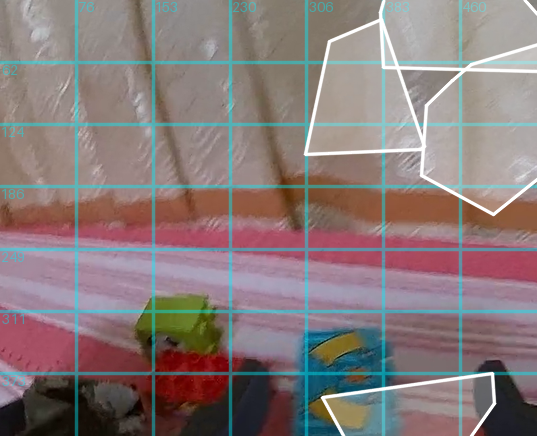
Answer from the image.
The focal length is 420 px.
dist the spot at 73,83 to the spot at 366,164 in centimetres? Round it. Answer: 30 centimeters
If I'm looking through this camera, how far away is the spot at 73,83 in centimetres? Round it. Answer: 38 centimeters
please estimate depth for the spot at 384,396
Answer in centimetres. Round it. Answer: 15 centimeters
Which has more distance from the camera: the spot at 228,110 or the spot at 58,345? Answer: the spot at 228,110
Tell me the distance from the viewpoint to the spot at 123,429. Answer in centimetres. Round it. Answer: 17 centimeters
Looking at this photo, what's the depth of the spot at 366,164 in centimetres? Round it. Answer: 32 centimeters
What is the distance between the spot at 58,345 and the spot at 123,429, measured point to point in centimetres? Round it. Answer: 13 centimeters
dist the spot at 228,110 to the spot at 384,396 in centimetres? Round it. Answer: 24 centimeters
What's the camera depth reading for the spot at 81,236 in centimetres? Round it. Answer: 44 centimeters
